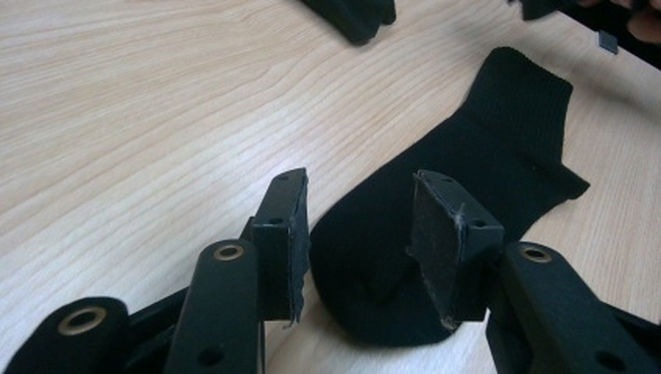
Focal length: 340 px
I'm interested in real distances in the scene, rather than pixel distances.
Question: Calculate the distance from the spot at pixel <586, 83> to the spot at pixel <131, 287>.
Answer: Just about 38.5 centimetres.

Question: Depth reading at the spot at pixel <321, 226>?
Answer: Looks like 15.2 centimetres.

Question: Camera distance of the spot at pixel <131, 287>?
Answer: Looks like 12.2 centimetres.

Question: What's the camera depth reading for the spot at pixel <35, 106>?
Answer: Estimated at 15.5 centimetres.

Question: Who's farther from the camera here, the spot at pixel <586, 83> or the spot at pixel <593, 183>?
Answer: The spot at pixel <586, 83> is the more distant one.

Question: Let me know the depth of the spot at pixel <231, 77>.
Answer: About 19.8 centimetres.

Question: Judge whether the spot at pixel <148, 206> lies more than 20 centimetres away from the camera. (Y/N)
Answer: N.

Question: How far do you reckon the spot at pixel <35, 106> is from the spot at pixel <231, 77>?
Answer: Roughly 9.3 centimetres.

